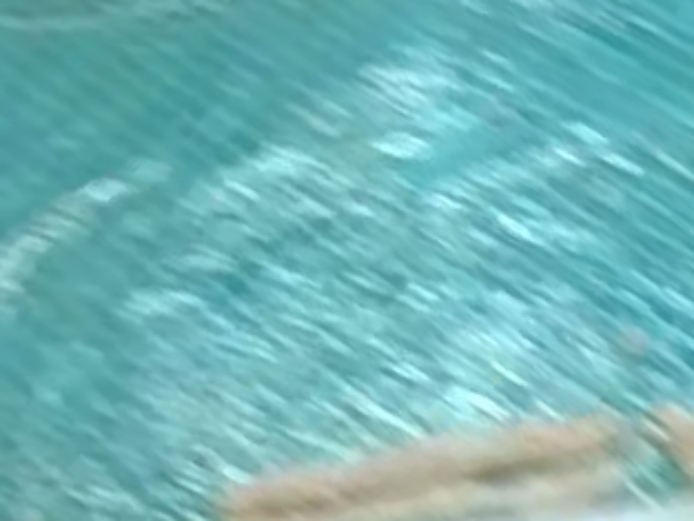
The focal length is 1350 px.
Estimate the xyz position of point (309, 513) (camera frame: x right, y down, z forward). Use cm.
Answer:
(-1.3, 9.2, 50.3)

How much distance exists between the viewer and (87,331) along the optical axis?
567 mm

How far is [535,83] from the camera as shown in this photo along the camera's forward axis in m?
0.577

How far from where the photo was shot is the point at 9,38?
64.1 cm

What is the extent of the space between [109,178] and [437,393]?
0.181m

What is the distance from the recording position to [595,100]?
1.881ft

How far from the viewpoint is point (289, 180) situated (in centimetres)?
57.4

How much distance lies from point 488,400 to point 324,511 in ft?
0.243

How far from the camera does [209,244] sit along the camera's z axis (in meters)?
0.576

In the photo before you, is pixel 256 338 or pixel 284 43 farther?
pixel 284 43

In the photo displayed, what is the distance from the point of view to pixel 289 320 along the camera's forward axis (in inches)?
21.92

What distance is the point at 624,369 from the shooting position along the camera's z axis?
1.674ft

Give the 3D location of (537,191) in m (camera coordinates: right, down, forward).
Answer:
(0.080, -0.029, 0.558)

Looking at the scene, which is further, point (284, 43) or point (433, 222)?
point (284, 43)

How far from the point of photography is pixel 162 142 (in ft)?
1.981

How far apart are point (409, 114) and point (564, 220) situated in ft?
0.278

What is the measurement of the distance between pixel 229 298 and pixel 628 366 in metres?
0.166

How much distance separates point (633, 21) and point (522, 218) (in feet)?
0.365

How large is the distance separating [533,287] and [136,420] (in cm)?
16.7

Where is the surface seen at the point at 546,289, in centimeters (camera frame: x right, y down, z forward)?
(8.0, 1.1, 53.6)
